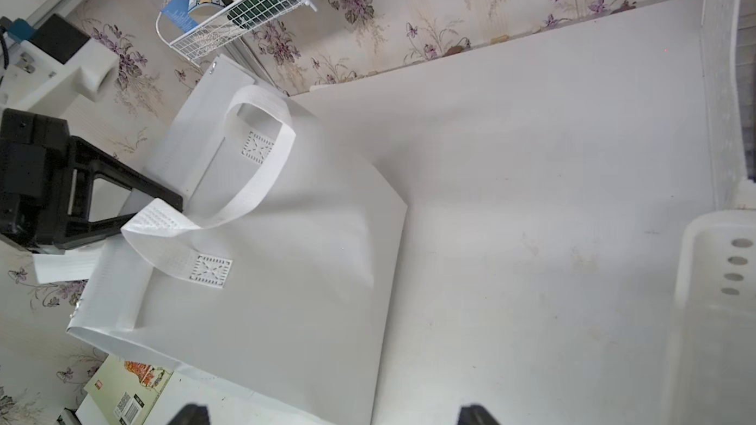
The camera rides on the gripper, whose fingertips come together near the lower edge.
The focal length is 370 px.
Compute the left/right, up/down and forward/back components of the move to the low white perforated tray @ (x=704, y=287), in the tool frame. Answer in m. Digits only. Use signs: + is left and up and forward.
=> (-0.243, -0.057, 0.131)
